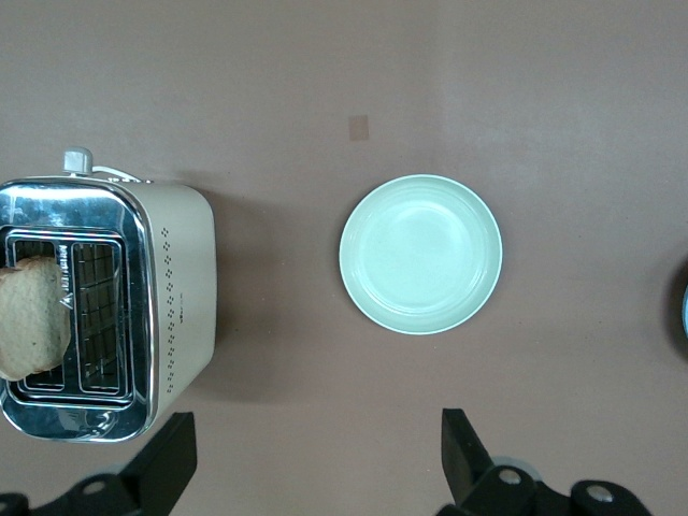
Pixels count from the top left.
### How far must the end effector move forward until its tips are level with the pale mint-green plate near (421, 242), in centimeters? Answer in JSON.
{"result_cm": 36.6}

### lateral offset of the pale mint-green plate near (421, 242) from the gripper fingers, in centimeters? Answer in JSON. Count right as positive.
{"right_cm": 10.3}

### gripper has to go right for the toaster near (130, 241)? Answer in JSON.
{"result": false}

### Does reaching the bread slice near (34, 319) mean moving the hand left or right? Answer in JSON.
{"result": "left"}

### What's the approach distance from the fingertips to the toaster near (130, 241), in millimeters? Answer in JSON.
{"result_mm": 198}

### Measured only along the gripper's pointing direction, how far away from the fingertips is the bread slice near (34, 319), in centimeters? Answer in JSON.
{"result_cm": 19.7}

